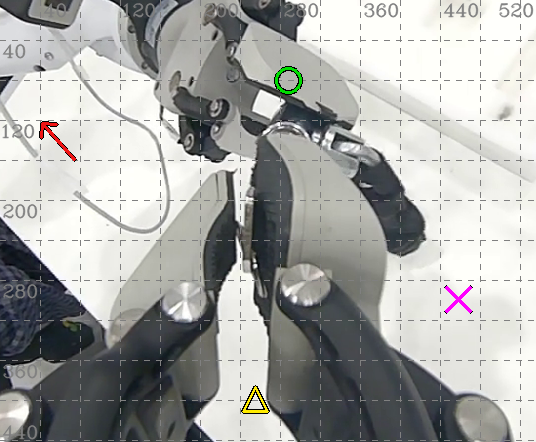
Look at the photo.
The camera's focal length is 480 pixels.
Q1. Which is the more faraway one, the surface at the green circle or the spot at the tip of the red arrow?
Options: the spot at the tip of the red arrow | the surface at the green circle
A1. the spot at the tip of the red arrow

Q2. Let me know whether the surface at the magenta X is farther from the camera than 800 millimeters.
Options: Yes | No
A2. No

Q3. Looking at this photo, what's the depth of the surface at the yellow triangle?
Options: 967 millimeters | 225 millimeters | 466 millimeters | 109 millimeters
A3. 466 millimeters

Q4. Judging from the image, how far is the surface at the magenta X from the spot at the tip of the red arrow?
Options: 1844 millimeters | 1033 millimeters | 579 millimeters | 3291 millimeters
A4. 579 millimeters

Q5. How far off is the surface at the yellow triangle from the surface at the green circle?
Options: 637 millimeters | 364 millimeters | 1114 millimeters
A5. 364 millimeters

